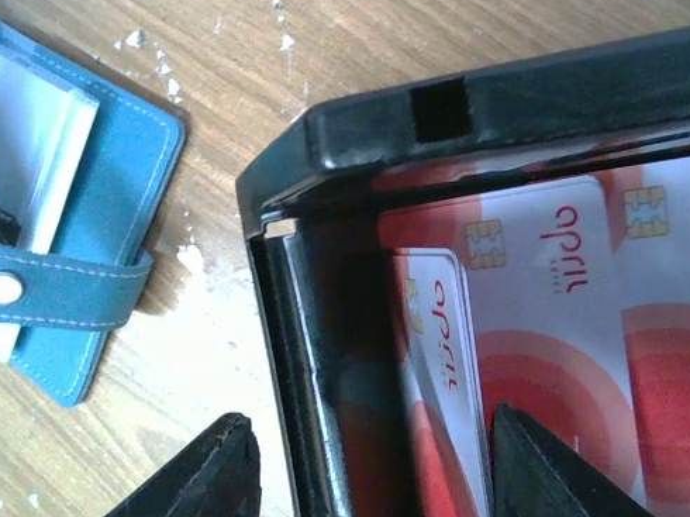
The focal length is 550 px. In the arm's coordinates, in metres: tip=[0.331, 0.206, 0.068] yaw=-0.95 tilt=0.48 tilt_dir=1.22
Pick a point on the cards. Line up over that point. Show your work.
Cards: pixel (561, 320)
Spot straight below the gripper: (407, 397)
Gap right in the picture ≈ 0.032 m
Gap up in the picture ≈ 0.015 m
Picture right, in the arm's axes = (cos(yaw), sin(yaw)) = (cos(-0.95), sin(-0.95)) = (0.582, -0.813)
Picture up, in the arm's axes = (-sin(yaw), cos(yaw)) = (0.813, 0.582)
Move = gap right · picture right + gap up · picture up = 0.032 · (0.582, -0.813) + 0.015 · (0.813, 0.582) = (0.031, -0.017) m
New position = tip + move = (0.331, 0.206) + (0.031, -0.017) = (0.362, 0.189) m
Length of the move = √(0.031² + (-0.017)²) = 0.035 m
Lined up already (within 0.02 m)? 0.035 ≥ 0.02, so no
